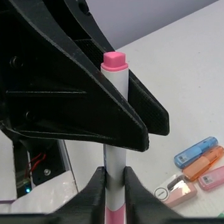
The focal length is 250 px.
Prompt: Would a 7.6 cm advance of the TCP along its approach vector fall short of the blue marker at pixel (196, 150)? Answer yes or no.
Response: Yes

Prompt: What's the horizontal offset of the orange marker at pixel (204, 163) from the tool tip in this view?
Response: Right 14.7 cm

Prompt: What's the remaining forward stroke to the orange marker at pixel (204, 163)?
Response: 15.0 cm

Prompt: Align with the small pink-and-white case at pixel (176, 191): left or right?
Response: Right

Prompt: From the tips of the fingers, how far forward along the approach axis is the small pink-and-white case at pixel (176, 191)?
Response: 10.1 cm

Prompt: Does the blue marker at pixel (196, 150) lie on the left-hand or right-hand side of the gripper?
Response: Right

Prompt: What's the depth of the pink cap at pixel (114, 61) in this frame?
Response: 10.8 cm

